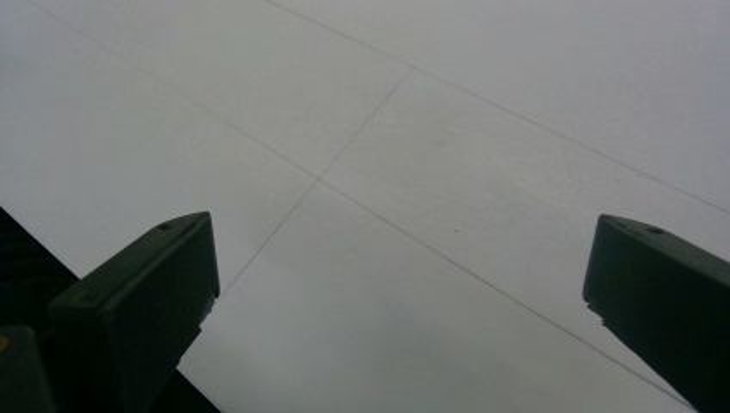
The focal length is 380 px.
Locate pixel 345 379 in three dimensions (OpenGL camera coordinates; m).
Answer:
(-0.008, -0.074, -0.160)

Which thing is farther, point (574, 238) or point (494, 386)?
point (574, 238)

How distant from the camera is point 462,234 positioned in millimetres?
182

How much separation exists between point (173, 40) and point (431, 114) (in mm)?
180

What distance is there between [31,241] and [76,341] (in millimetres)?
193

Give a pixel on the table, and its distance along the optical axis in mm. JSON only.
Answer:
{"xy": [405, 172], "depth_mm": 198}

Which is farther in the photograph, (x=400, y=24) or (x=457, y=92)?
(x=400, y=24)

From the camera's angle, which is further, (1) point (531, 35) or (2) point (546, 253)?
(1) point (531, 35)

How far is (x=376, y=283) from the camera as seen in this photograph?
0.17m

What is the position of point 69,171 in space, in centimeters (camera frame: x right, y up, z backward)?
(-16.7, 2.0, -21.1)

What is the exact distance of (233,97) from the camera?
0.23 metres

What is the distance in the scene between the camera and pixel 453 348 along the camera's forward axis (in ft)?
0.53

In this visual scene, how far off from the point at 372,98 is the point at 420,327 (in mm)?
130

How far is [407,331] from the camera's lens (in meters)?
0.17

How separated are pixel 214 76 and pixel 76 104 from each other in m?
0.09

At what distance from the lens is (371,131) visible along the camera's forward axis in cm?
21.0

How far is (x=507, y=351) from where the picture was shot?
0.526 feet

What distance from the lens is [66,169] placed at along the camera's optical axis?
0.21 meters
